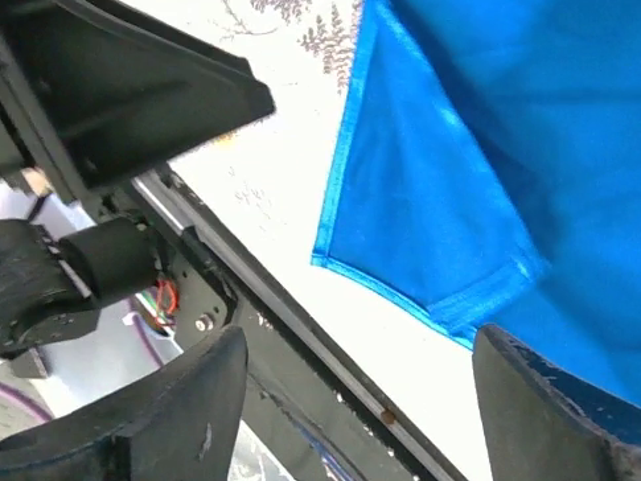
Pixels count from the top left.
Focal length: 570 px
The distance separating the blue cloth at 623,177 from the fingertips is 131 mm.
